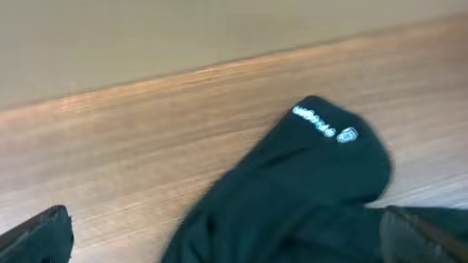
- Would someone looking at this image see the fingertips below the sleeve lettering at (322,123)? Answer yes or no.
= Yes
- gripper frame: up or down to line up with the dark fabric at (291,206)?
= down
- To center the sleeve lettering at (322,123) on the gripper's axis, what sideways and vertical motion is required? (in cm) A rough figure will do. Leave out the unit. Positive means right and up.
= (10, -11)
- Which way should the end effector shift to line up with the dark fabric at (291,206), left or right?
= right
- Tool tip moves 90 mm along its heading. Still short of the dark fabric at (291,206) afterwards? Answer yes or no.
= Yes
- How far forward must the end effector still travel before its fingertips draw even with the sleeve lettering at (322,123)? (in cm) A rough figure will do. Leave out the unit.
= 25
